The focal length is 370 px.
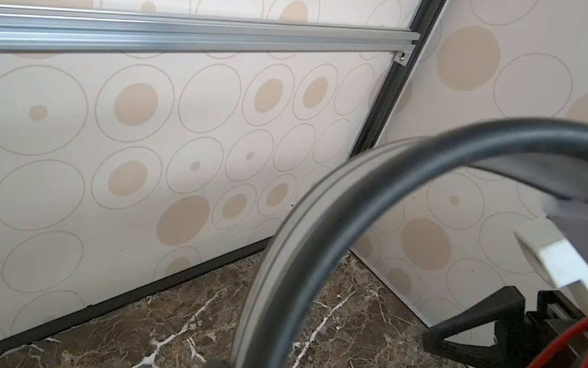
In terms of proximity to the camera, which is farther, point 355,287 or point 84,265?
point 355,287

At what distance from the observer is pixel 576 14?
0.61 metres

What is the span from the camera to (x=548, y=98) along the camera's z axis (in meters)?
0.65

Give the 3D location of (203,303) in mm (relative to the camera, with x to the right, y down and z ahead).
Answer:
(-162, 192, 639)

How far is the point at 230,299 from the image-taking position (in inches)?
26.19

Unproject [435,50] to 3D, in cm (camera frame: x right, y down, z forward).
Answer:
(26.2, -23.9, 75.0)

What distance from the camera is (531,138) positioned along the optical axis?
8.7 cm

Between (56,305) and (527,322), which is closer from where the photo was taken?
(527,322)

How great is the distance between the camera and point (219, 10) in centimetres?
44.1

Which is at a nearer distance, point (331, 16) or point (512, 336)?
point (512, 336)

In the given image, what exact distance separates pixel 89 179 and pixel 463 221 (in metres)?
0.68

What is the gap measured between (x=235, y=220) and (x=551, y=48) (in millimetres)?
586

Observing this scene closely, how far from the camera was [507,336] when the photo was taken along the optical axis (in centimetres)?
31.5

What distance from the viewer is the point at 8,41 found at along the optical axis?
0.28 meters

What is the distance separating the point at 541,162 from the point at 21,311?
24.77 inches

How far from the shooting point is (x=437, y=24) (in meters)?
0.74

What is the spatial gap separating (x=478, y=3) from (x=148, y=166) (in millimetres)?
614
